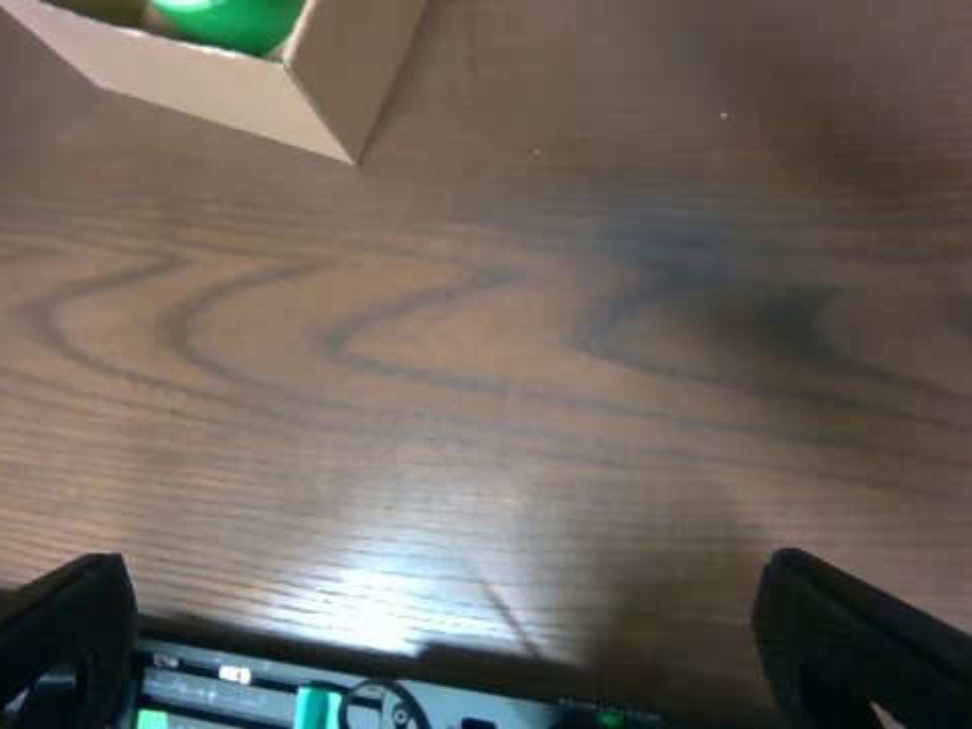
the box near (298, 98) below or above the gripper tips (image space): Above.
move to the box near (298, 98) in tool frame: Left 69 millimetres, up 56 millimetres, forward 263 millimetres.
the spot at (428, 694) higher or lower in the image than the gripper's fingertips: Lower.
